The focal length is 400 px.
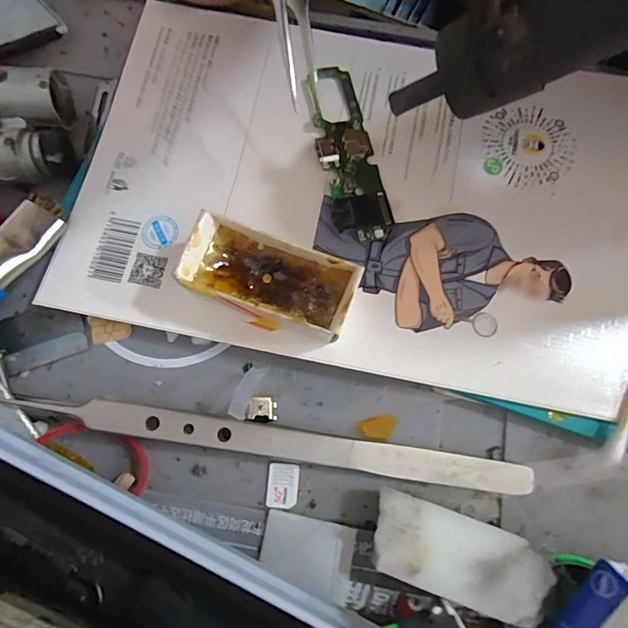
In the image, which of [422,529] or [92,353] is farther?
[92,353]

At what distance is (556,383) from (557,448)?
0.020 metres

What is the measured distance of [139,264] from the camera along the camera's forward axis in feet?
0.414

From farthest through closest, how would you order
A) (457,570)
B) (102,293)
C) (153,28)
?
(153,28), (102,293), (457,570)

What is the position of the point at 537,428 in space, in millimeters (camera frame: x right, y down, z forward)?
(70, 36, 126)

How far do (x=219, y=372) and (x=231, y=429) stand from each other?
0.021 m

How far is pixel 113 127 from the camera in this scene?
139 mm

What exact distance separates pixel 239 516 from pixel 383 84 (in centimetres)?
15.1

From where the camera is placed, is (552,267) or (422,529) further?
(552,267)

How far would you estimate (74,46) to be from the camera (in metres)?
0.157

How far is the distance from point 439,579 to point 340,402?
0.052 m

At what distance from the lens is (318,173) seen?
5.29 inches

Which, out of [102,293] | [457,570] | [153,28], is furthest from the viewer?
[153,28]

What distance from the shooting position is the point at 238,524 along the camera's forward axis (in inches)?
4.65

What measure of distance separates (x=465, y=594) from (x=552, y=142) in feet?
0.456

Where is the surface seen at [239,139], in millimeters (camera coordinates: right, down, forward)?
(-26, -60, 139)

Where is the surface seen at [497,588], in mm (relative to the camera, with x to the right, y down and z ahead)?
(46, 69, 101)

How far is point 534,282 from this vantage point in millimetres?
128

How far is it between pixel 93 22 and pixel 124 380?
14.3 cm

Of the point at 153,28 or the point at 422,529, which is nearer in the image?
the point at 422,529

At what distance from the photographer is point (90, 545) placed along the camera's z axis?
0.092 metres

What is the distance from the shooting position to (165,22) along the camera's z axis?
148 millimetres

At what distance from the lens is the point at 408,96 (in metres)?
0.114
